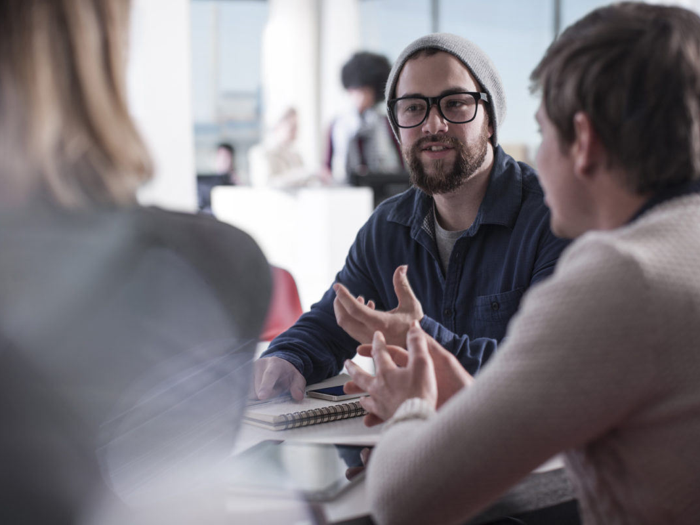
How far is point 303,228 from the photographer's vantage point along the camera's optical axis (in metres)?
5.66

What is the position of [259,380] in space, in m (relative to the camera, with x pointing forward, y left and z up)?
(1.38, 0.18, -0.24)

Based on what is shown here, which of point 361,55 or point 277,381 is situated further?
point 361,55

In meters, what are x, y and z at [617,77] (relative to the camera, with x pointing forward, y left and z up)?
(0.77, -0.30, 0.21)

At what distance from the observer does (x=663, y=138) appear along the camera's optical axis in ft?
2.54

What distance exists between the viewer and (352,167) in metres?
6.45

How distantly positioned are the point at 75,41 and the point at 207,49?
10.3 metres

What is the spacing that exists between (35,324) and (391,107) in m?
1.45

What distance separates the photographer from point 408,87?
188 centimetres

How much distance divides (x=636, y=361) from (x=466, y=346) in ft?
2.26

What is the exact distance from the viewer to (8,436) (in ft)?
2.18

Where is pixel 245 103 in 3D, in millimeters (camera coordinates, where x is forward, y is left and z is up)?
(10676, 1621, 2471)

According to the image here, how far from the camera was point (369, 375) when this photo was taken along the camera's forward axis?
1029 mm

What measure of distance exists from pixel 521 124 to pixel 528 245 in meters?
8.05

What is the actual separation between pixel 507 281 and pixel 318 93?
999cm

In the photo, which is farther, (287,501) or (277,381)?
(277,381)

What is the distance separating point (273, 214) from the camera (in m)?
5.93

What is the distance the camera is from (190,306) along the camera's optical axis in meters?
0.76

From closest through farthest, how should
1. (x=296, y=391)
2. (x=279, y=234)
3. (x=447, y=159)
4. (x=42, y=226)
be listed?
(x=42, y=226) < (x=296, y=391) < (x=447, y=159) < (x=279, y=234)

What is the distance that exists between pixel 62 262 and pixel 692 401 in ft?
2.14

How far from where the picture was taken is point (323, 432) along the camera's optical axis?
1.15 metres

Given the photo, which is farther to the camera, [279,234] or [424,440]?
[279,234]

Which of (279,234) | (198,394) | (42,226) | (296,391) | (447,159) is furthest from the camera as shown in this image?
(279,234)
